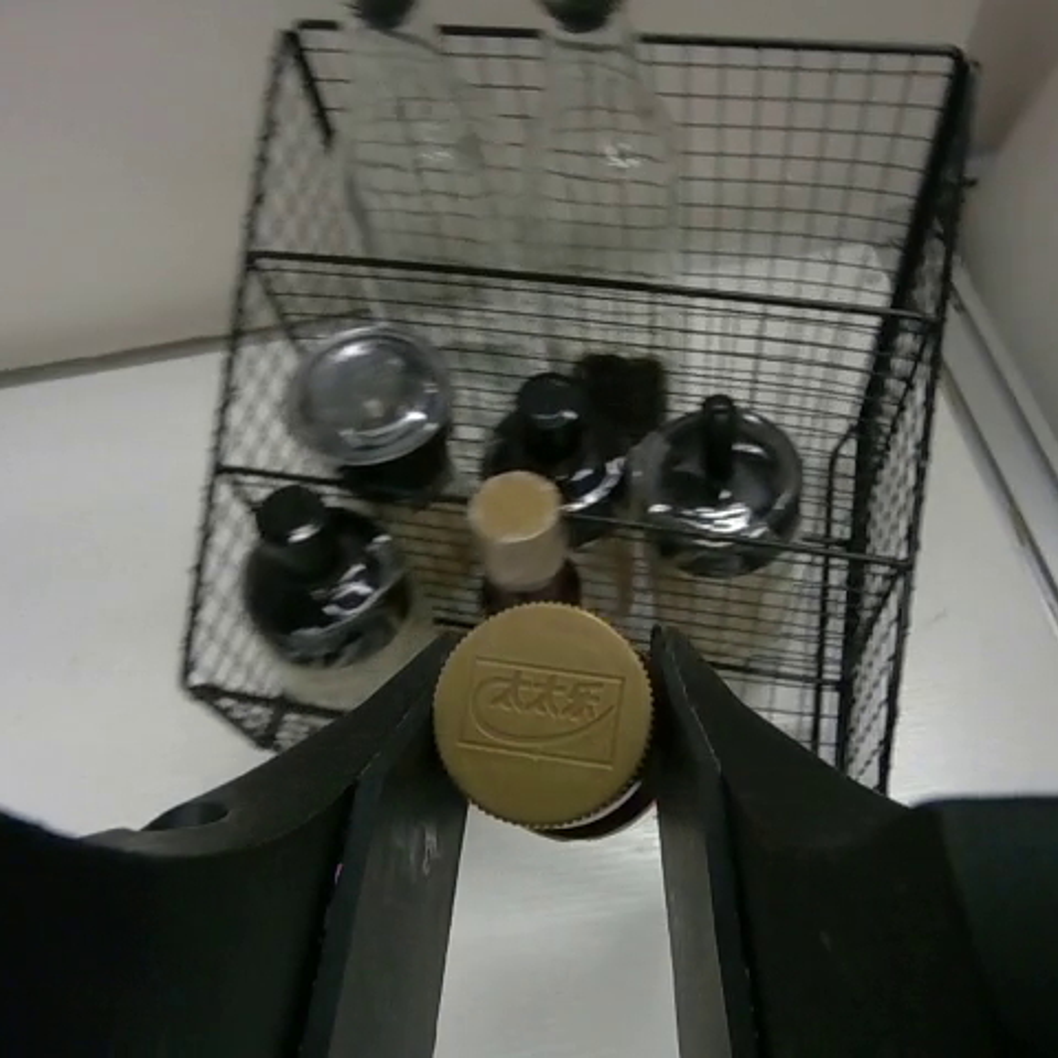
Could you tell me whether the round tan cap at pixel (543, 688) would fit into a gap 0.04m wide? Return JSON.
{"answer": true}
Work out how far the round tan cap at pixel (543, 688) is from the camera's viewpoint. [m] Return JSON.
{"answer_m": 0.109}
